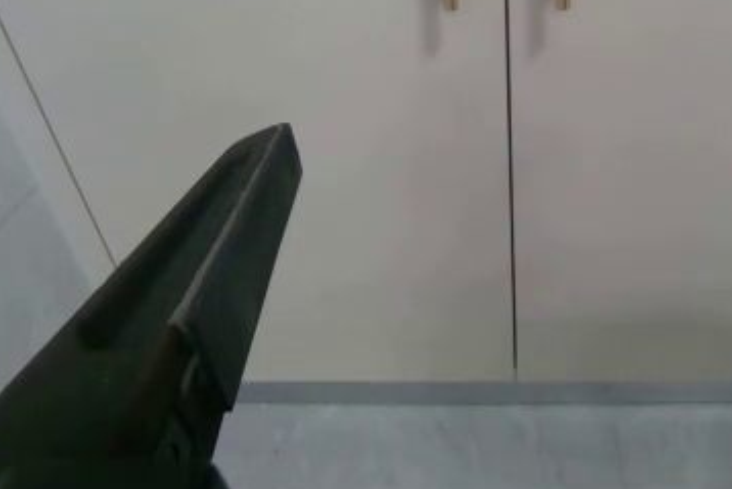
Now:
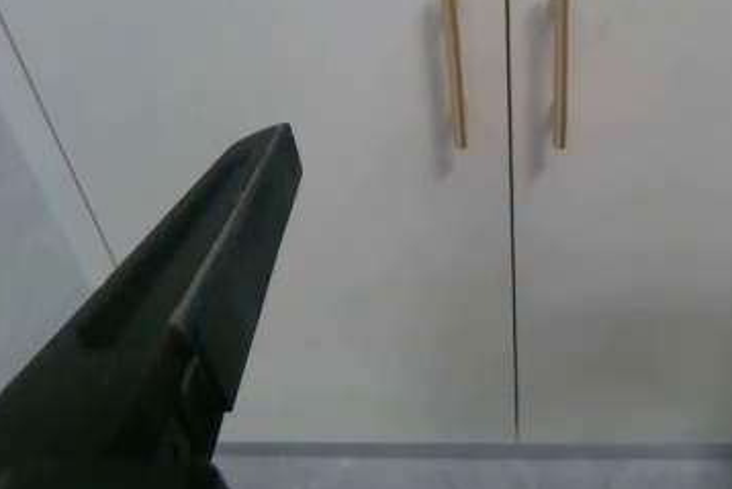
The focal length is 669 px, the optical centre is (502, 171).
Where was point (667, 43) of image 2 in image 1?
out of view
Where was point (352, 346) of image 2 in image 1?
[334, 266]
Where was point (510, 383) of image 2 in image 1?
[507, 311]
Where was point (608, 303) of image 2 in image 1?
[616, 213]
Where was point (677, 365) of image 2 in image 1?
[692, 289]
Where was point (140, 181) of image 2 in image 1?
[94, 62]
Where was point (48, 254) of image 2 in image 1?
out of view
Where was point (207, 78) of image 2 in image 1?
out of view
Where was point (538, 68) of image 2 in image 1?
out of view
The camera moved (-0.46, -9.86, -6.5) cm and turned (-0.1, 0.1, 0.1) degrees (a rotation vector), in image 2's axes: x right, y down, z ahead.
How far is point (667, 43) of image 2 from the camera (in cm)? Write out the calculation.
In image 1: out of view, so can't triangulate
Depth: about 52.1 cm
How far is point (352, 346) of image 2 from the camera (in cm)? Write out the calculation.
In image 1: (334, 266)
Lens distortion: small
Corrected for the turn = (334, 266) rotated by (0.1, -0.1, -0.1) degrees = (333, 265)
Parallax in y = 265 - 346 = -81 px
Pixels from centre = 265 - 171 = 94 px
Depth = (focal length * move down - pixels from centre * move ahead) / parallax = (669 * (-9.86) - 94 * (-6.5)) / (-81) = (-6596.34 - (-611)) / (-81) = -5985.34 / (-81) = 73.9 cm
